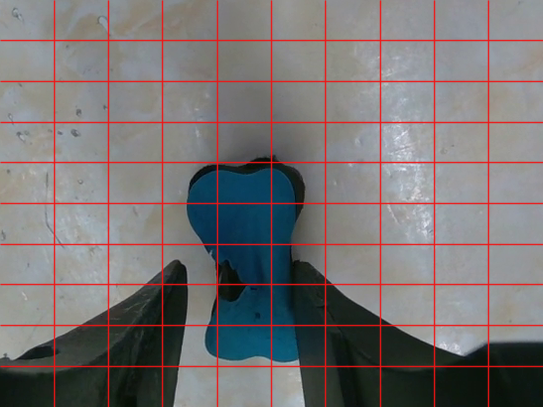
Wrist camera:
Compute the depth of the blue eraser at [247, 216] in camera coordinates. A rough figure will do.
About 14 centimetres from the camera.

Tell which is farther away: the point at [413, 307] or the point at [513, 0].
My answer is the point at [413, 307].

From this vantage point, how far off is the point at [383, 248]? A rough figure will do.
Somewhere near 17 centimetres.

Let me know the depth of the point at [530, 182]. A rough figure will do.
It's about 16 centimetres away.

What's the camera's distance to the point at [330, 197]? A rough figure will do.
16 centimetres.

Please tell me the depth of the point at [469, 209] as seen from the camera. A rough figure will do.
It's 16 centimetres away.

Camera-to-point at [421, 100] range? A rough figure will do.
Looks like 15 centimetres.

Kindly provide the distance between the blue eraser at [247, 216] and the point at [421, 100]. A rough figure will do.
Estimated: 7 centimetres.

